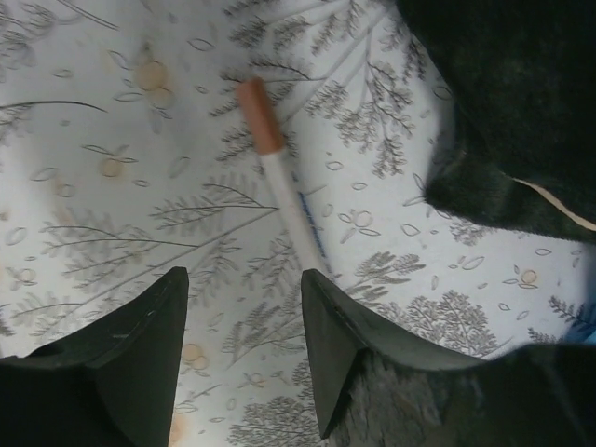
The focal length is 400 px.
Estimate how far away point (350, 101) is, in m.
0.174
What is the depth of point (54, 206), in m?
0.177
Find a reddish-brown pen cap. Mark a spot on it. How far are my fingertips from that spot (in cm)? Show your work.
Where the fingertips would meet: pixel (244, 277), depth ≈ 14.9 cm
Reddish-brown pen cap: pixel (252, 95), depth ≈ 16.7 cm
Forward = object depth - fingertip depth = 16.7 - 14.9 = 1.8 cm
Right of the fingertips ≈ 0.3 cm
Down from the fingertips ≈ -7.3 cm
Distance = √(forward² + right² + down²) = √(1.8² + 0.3² + (-7.3)²) = 7.5 cm
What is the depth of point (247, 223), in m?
0.186
